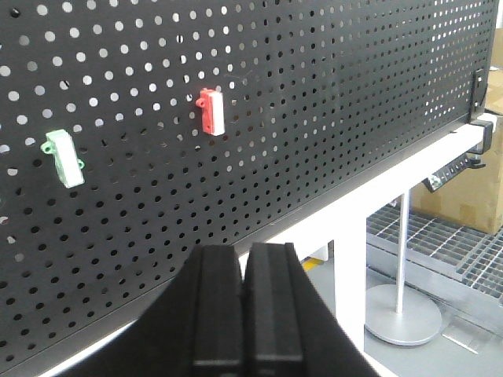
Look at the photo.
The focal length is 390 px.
> I'm about to grab the red-and-white switch. How wide is it? Use mm.
19 millimeters
> Report the longest visible dimension of the red-and-white switch. Use mm.
39 millimeters
> From the camera's point of view, is the red-and-white switch or the white frame bar farther away?
the white frame bar
> Estimate the distance that separates the white frame bar and the red-and-white switch. Use mm.
344 millimeters
